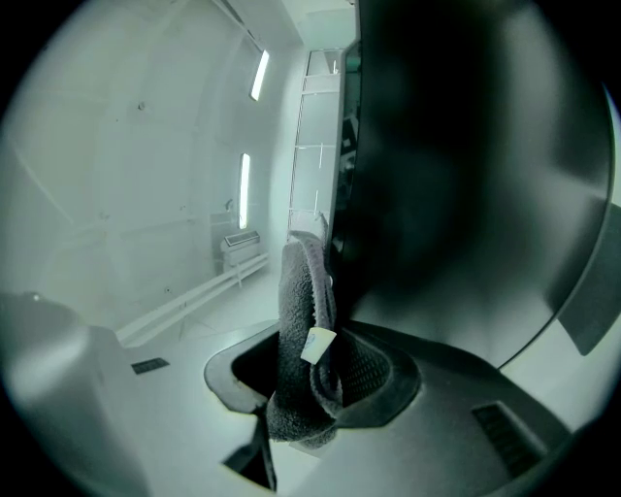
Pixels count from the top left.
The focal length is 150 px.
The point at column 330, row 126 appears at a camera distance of 214.1 cm.
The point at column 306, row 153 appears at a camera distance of 239.3 cm.
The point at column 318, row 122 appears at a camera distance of 216.9 cm.
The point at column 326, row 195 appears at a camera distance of 252.0 cm.
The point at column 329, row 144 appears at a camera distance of 224.1 cm.
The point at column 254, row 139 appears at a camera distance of 250.4 cm.
